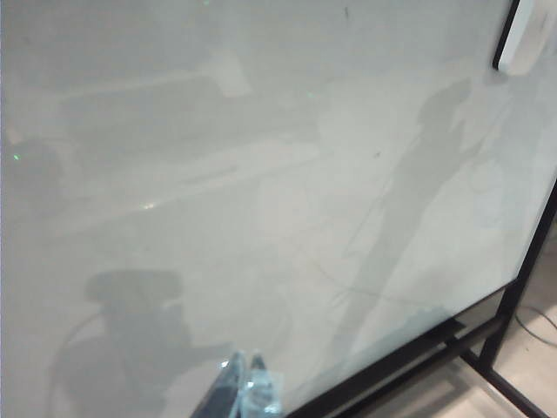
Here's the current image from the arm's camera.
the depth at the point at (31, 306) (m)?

The camera is 0.354m from the point at (31, 306).

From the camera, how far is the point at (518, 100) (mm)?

627mm from the camera.

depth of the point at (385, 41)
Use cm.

Approximately 43.1cm.

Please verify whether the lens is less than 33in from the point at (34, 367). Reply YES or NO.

YES

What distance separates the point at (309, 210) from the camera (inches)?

Around 19.2in.

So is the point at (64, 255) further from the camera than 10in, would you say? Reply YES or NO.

YES

